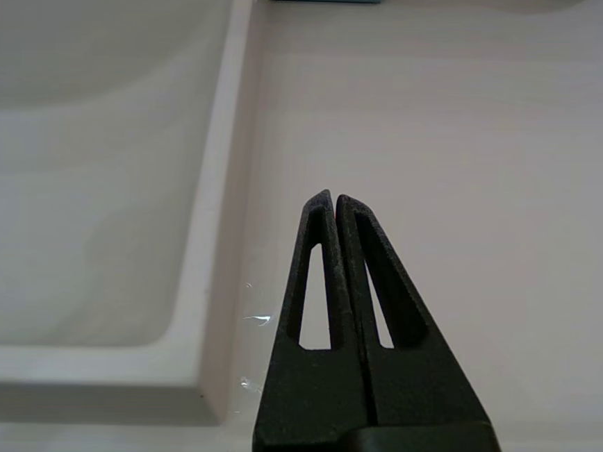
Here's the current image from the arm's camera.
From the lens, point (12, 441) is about 22 cm away.
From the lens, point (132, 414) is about 19 cm away.
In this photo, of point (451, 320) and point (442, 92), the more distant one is point (442, 92).
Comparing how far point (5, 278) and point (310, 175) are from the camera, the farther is point (5, 278).
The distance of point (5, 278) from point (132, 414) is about 18 cm.
